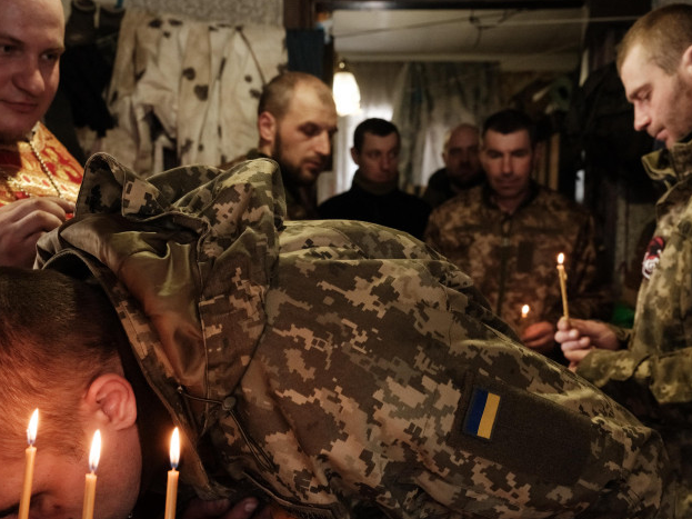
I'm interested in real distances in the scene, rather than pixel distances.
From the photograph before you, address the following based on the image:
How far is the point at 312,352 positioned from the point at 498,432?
0.26 meters

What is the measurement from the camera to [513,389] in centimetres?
116

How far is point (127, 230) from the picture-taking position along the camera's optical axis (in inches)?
45.3

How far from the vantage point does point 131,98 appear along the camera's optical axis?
162 inches

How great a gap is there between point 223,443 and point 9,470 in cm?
27

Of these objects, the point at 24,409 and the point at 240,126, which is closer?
the point at 24,409

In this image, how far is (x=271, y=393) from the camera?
1.13 metres

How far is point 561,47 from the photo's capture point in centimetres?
784

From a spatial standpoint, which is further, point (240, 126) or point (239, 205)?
point (240, 126)

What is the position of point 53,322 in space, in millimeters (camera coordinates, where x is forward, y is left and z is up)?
(1101, 366, -80)

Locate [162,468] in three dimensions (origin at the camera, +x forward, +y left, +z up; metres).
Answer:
(1.24, 0.26, -0.30)

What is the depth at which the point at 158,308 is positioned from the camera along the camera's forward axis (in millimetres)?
1079

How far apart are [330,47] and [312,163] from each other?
111 centimetres

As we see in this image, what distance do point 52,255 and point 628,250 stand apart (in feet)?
10.8

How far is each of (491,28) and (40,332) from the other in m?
6.76

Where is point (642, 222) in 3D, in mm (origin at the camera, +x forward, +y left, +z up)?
(4113, -1393, 172)

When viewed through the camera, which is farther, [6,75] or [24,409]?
[6,75]

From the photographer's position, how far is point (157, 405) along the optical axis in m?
1.21

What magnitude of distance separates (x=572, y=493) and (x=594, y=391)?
17cm

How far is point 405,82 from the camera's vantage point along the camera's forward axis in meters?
8.68

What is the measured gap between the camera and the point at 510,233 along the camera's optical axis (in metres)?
3.95

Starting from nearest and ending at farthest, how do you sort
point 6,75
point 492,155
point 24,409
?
point 24,409 → point 6,75 → point 492,155

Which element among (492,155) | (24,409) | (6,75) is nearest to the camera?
(24,409)
